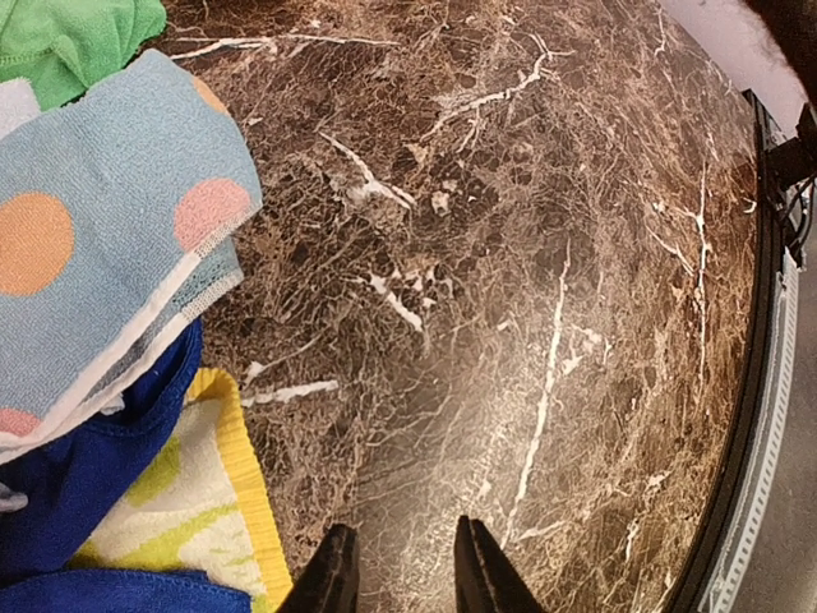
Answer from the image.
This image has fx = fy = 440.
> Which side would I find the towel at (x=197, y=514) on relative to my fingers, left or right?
left
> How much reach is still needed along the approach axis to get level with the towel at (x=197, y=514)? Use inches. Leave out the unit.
2.1
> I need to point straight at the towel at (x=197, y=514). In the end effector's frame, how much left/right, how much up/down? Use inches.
3.7 to the left, 2.7 down
